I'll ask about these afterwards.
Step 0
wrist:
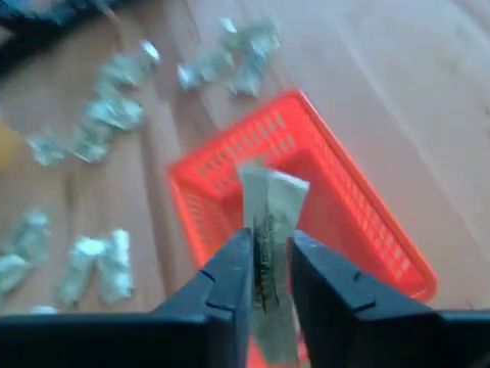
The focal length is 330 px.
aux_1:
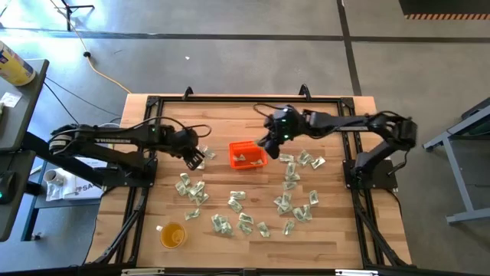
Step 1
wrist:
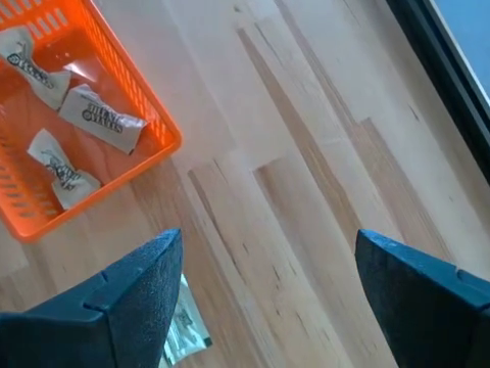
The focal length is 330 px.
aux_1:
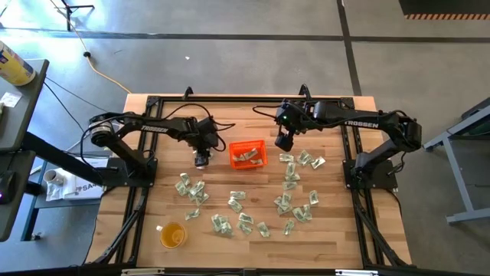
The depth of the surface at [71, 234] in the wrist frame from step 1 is 243 millimetres.
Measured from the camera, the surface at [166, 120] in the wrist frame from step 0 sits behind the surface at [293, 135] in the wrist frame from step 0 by 88 millimetres.
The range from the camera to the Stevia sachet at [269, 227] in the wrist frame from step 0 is 106 millimetres.
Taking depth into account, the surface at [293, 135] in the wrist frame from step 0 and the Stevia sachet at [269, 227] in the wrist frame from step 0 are 163 millimetres apart.
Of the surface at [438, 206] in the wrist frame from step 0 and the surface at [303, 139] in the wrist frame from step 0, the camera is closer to the surface at [438, 206] in the wrist frame from step 0.
